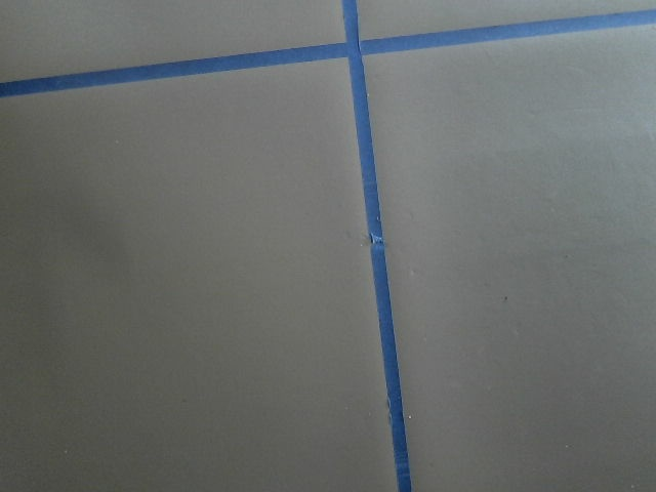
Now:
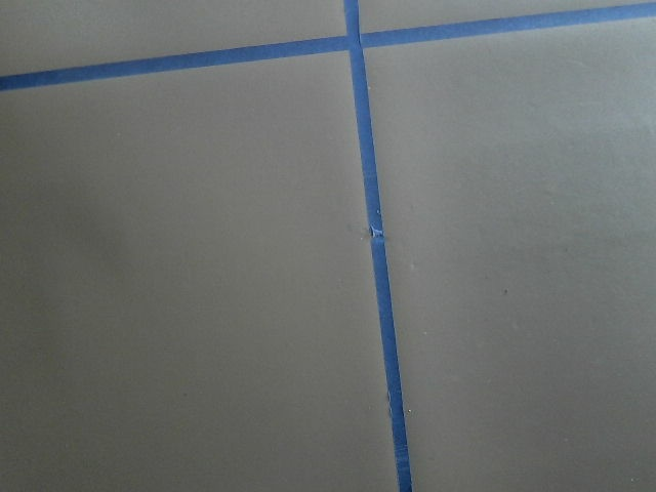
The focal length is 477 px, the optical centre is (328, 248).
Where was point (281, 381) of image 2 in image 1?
[280, 389]
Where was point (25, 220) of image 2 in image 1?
[23, 228]
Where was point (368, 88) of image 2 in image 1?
[368, 95]
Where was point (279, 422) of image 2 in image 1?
[278, 430]
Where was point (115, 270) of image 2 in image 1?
[114, 277]
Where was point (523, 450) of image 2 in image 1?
[523, 457]
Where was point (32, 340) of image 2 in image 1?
[31, 348]
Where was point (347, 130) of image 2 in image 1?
[347, 137]
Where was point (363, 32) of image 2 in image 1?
[362, 39]
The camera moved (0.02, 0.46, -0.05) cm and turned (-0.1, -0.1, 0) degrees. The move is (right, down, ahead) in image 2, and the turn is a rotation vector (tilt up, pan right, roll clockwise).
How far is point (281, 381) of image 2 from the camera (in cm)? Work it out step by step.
Match in image 1: (280, 389)
Lens distortion: small
Corrected for the turn = (280, 389) rotated by (0.1, 0.1, 0) degrees = (281, 388)
Shift in y = 388 − 381 = 7 px, too small to triangulate
Estimated depth ≈ 34.1 cm
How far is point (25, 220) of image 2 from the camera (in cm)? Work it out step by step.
Match in image 1: (23, 228)
Lens distortion: small
Corrected for the turn = (23, 228) rotated by (0.1, 0.1, 0) degrees = (24, 227)
Shift in y = 227 − 220 = 7 px, too small to triangulate
Estimated depth ≈ 33.0 cm
